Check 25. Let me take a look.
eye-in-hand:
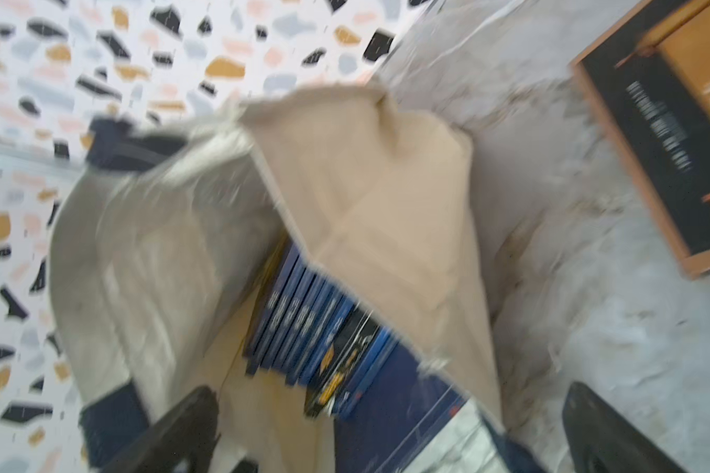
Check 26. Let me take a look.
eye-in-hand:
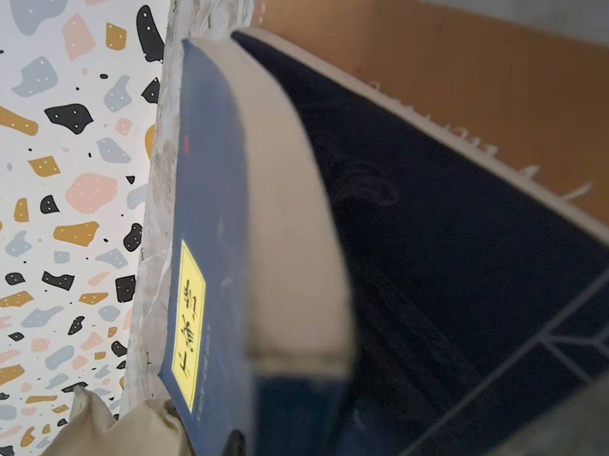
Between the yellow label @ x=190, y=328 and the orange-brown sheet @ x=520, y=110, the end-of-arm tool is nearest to the yellow label.
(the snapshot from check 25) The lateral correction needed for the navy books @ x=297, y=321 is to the left.
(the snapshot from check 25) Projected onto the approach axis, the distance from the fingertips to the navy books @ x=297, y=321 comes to 18.3 cm.
